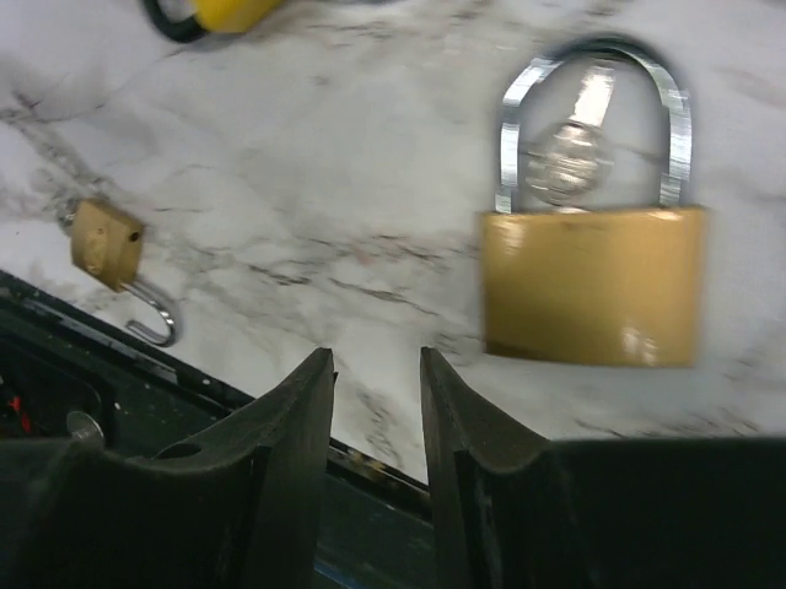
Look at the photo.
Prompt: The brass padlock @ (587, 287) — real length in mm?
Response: 101 mm.

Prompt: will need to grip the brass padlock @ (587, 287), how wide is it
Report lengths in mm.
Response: 59 mm.

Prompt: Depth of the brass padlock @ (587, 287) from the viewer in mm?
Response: 150 mm.

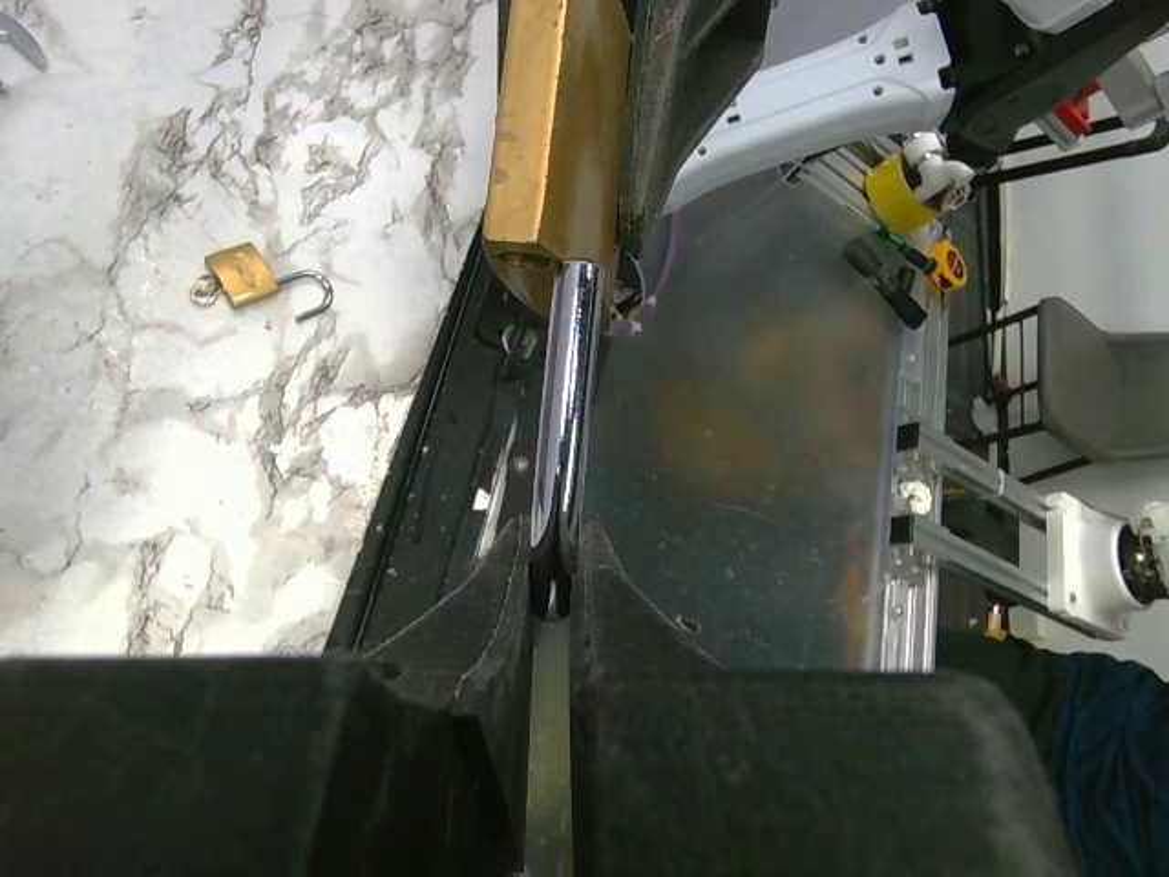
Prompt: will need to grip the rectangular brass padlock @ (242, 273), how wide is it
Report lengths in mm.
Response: 32 mm.

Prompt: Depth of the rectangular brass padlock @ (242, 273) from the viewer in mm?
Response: 459 mm.

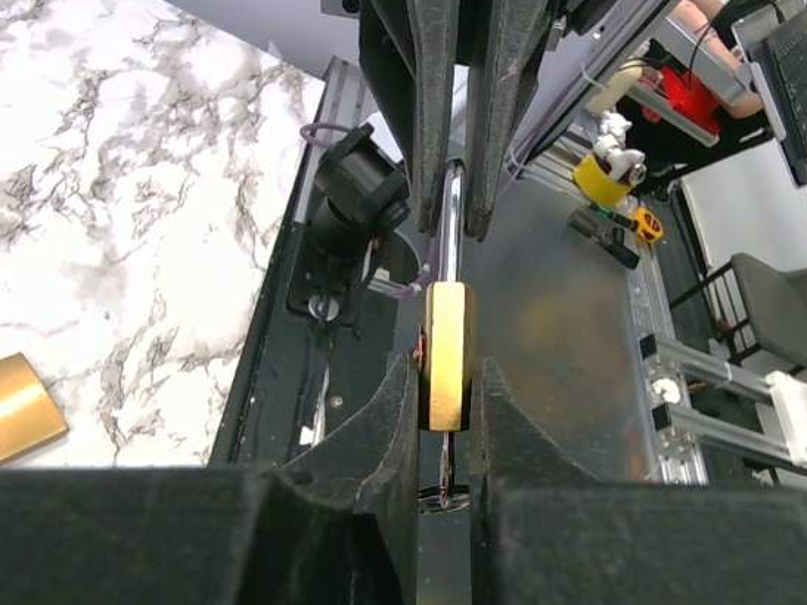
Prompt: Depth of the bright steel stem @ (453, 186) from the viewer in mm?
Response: 141 mm.

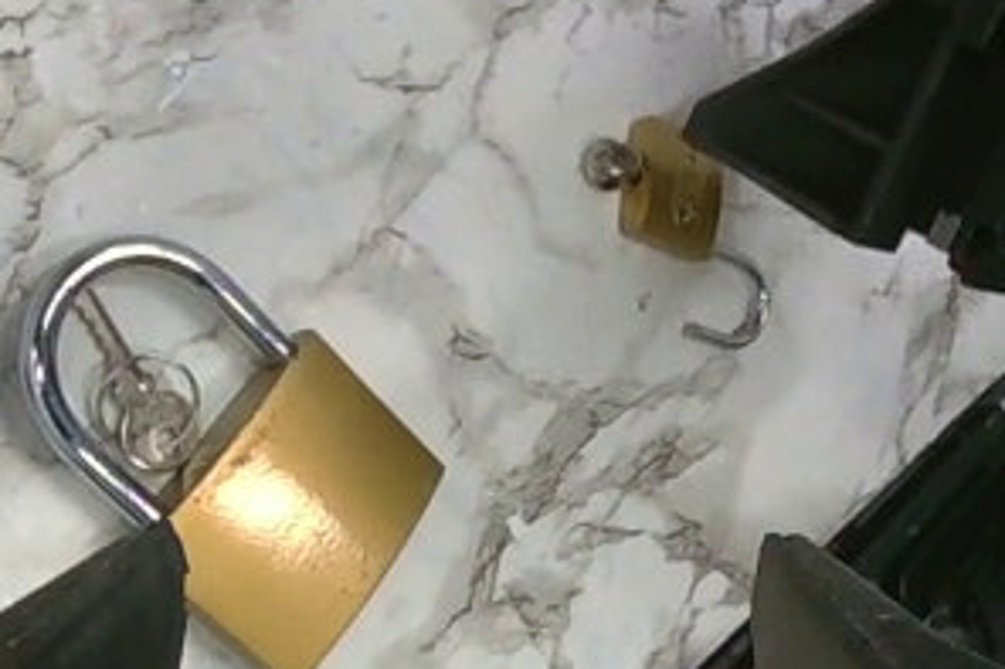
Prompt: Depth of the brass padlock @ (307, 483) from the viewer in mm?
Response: 300 mm.

